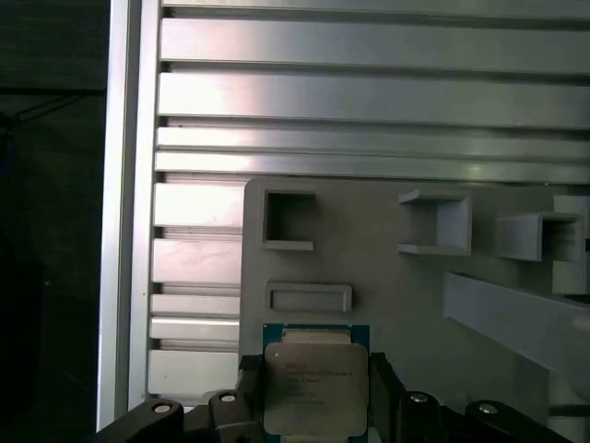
If I drew a straight line from point column 493, row 137 to point column 354, row 105, how long would it be?
A: 6 cm B: 10 cm C: 19 cm
B: 10 cm

What's the as-the-crow-flies distance from point column 219, row 377 to point column 487, row 163?
A: 112 cm B: 25 cm C: 52 cm
B: 25 cm

Tell me how far into the scene point column 517, row 163 sits, measured from the camera.
A: 26 cm B: 16 cm
A: 26 cm

Is point column 487, row 163 less than 10 cm from the camera?
A: No B: Yes
A: No

Where along the depth axis is point column 493, row 137, counting from the camera?
A: 5 cm B: 26 cm C: 9 cm D: 15 cm
B: 26 cm

Checking: how far is point column 219, row 377 from my camera right now?
A: 18 cm B: 38 cm C: 12 cm D: 26 cm
D: 26 cm

What's the camera's distance to point column 354, row 105?
A: 17 cm B: 11 cm C: 26 cm
C: 26 cm

Let me know the depth of point column 426, row 140.
A: 26 cm B: 17 cm
A: 26 cm

